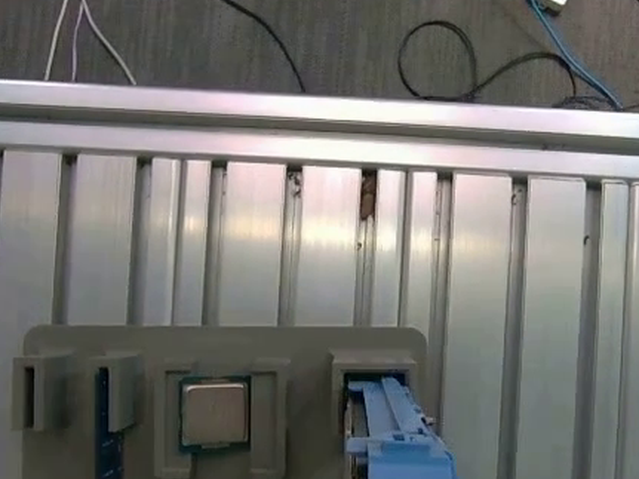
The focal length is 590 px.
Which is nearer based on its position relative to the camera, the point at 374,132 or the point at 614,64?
the point at 374,132

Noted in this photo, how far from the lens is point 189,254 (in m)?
0.32

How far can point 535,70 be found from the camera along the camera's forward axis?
1.18 meters

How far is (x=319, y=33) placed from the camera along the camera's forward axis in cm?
121.5

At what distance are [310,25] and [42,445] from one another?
1.07 m

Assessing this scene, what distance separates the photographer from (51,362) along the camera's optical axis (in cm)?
29.0

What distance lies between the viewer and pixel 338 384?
0.872 feet

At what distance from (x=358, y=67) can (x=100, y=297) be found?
3.219 ft

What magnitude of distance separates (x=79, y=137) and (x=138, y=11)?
1027 mm

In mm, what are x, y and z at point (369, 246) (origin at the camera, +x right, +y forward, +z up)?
(27, 316, -4)

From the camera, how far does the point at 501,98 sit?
46.48 inches

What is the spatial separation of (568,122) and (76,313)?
0.28 metres

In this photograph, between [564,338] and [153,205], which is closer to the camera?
[564,338]

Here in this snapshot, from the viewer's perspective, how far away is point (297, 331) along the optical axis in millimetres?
299

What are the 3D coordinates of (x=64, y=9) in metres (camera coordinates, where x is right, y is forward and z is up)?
(-0.509, 1.254, 0.458)

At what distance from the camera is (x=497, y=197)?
1.017 ft

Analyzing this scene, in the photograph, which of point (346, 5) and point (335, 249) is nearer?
point (335, 249)
